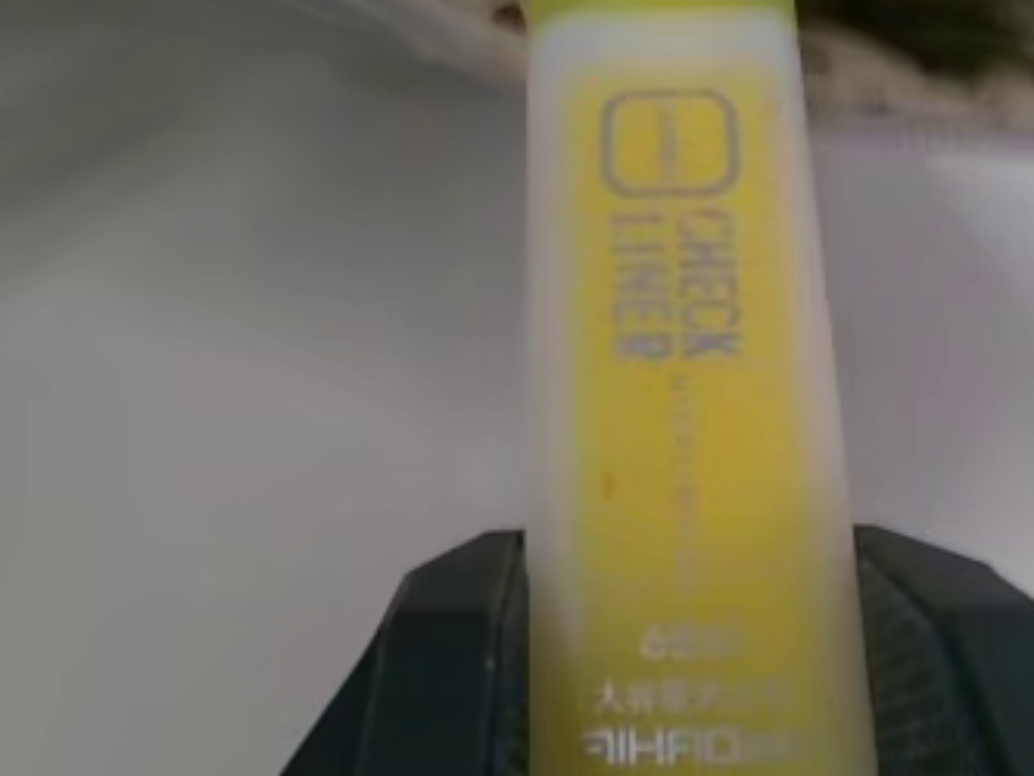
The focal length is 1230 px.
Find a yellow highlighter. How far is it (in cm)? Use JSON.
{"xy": [696, 674], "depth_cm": 8.5}
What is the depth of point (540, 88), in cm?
10.7
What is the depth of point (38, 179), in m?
0.19
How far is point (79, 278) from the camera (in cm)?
18.0
